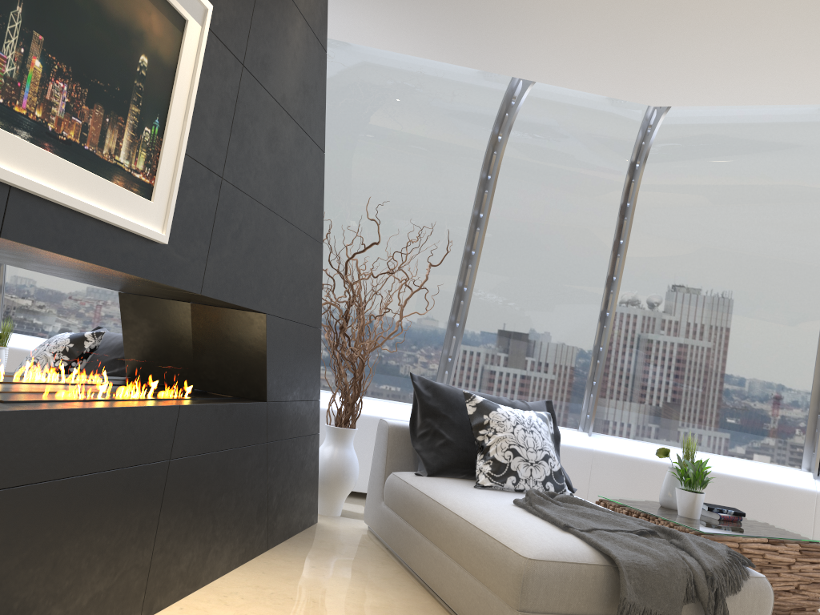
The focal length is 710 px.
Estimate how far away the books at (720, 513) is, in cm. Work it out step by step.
Edges: (702, 509), (745, 517)
True size ≈ 26.7 cm
Size in pixels = √((745 − 702)² + (517 − 509)²) = 44 px
Depth = focal length × true size ÷ size in pixels = 710 × 26.7 ÷ 44 = 430.8 cm
